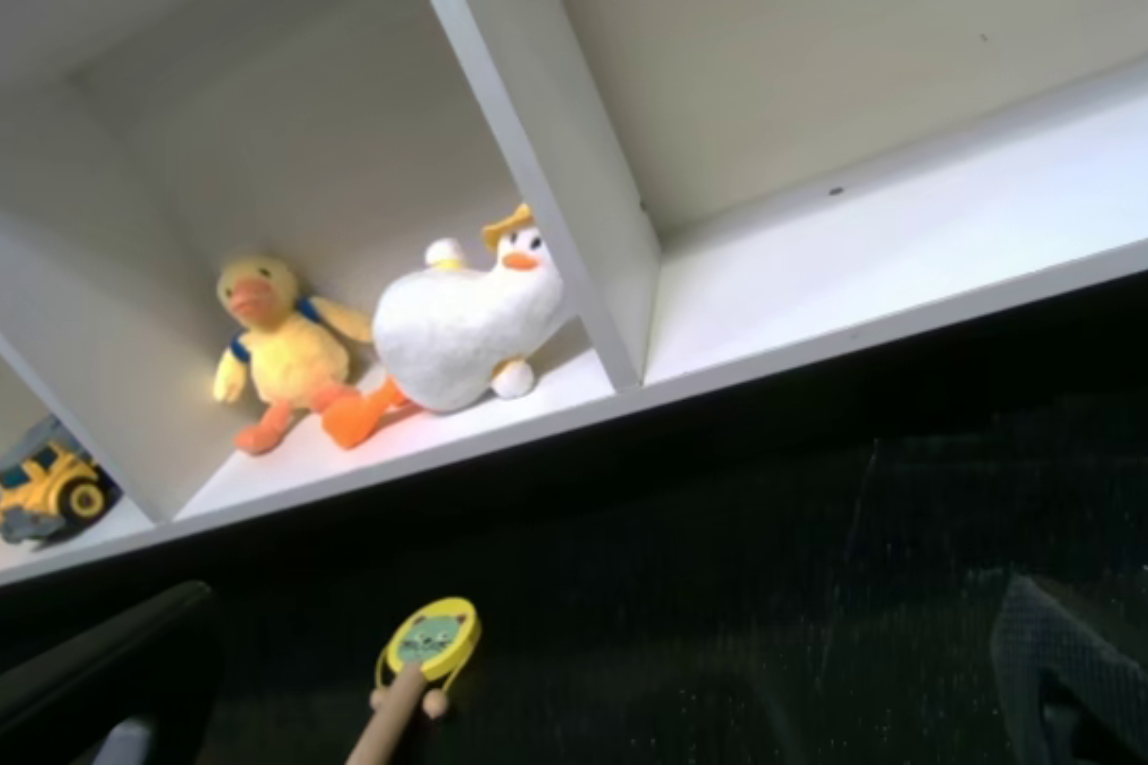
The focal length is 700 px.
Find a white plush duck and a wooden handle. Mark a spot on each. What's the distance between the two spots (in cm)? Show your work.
White plush duck: at (464, 319), depth ≈ 34.1 cm
Wooden handle: at (387, 725), depth ≈ 31.1 cm
Gap in the image plane ≈ 18.8 cm
Depth gap = 34.1 − 31.1 = 3.0 cm
Straight-line distance = √(gap in the image plane² + depth gap²) = √(18.8² + 3.0²) = 19.0 cm
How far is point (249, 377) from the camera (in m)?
0.48
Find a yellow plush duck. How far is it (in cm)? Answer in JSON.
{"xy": [273, 338], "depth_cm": 45.7}
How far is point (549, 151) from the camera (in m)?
0.28
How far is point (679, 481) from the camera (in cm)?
39.0
